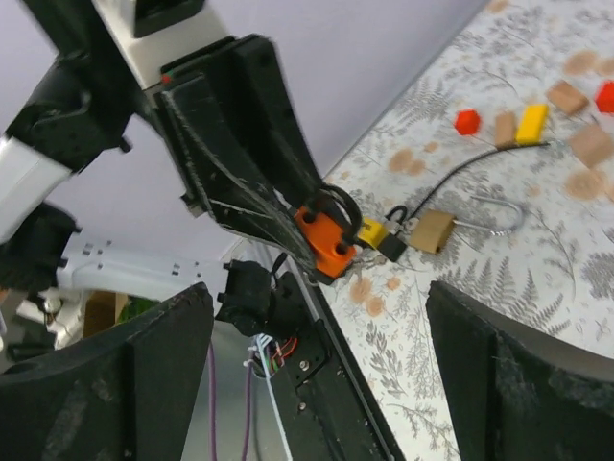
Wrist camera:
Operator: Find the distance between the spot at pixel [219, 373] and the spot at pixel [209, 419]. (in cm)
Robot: 7.6cm
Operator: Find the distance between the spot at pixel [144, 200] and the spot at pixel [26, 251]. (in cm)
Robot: 34.3cm
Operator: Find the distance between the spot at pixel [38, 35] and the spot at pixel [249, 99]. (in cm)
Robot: 55.5cm
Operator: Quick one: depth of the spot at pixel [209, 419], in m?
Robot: 0.694m
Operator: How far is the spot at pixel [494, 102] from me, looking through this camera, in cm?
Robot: 57.6cm
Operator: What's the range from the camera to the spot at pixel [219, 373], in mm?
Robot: 734mm
